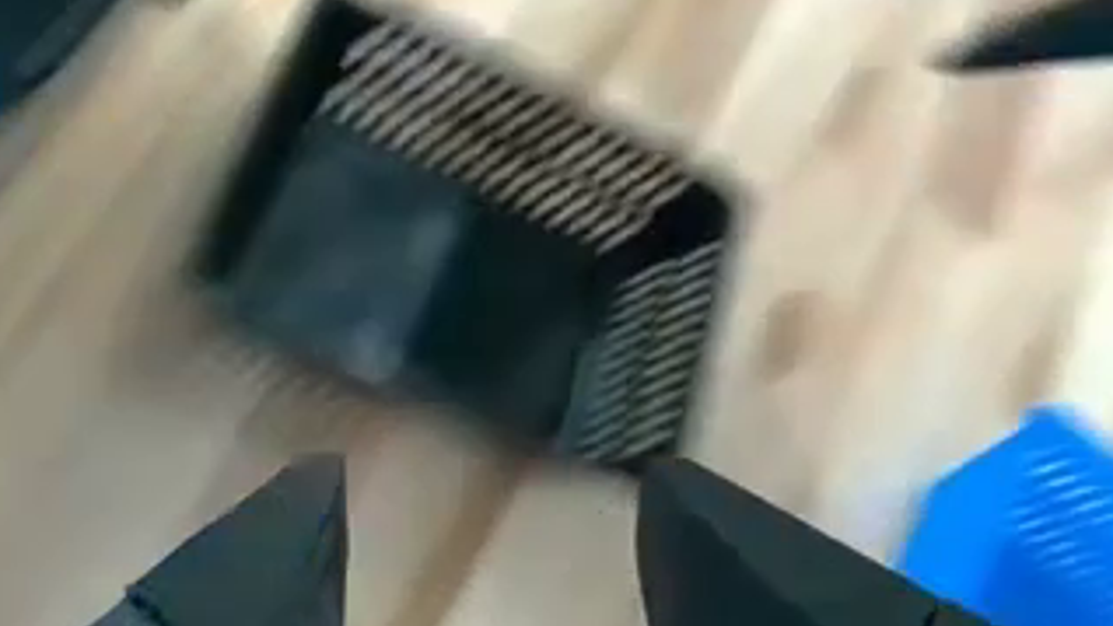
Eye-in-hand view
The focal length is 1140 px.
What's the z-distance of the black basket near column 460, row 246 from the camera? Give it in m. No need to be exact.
Its depth is about 0.40 metres.
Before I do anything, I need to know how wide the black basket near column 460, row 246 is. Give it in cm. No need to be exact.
roughly 11 centimetres
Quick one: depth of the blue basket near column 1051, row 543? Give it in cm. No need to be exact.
About 42 centimetres.
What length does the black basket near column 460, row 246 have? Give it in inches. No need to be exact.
I'd say 6 inches.
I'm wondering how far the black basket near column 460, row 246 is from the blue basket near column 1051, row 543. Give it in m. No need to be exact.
It comes to 0.25 metres.
